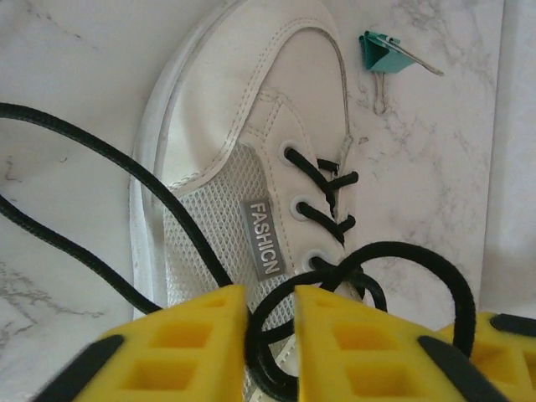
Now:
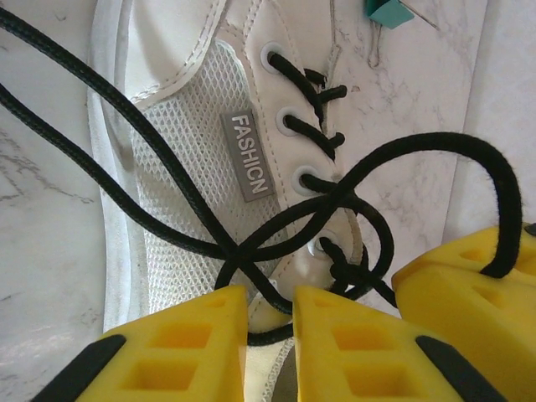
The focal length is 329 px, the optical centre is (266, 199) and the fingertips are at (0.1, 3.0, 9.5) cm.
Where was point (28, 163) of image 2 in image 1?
[40, 294]
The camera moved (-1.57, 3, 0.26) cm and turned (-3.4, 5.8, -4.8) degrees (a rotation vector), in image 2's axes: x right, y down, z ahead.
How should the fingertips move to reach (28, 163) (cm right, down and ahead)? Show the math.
Match in image 1: (40, 294)
Lens distortion: small
Without the rotation = (40, 294) rotated by (3.4, -5.8, 4.8) degrees = (-16, 258)
Shift in y = 258 − 163 = 95 px
Pixels from centre = 258 − 199 = 59 px
Depth = (focal length × move down − pixels from centre × move ahead) / shift = (329 × 3 − 59 × 0.26) / 95 = (987 − 15.34) / 95 = 971.66 / 95 = 10.2 cm
Right of the camera = (x − centre x) × depth / focal length = (28 − 266) × 10.2 / 329 = -7.4 cm
Down from the camera = (y − centre y) × depth / focal length = (163 − 199) × 10.2 / 329 = -1.1 cm
Offset = (right, down, depth) − fingertips = (-7.4, -1.1, 10.2) − (0.1, 3.0, 9.5) = (-7.5, -4.1, 0.7) cm
Would the fingertips close on that exact spot? no
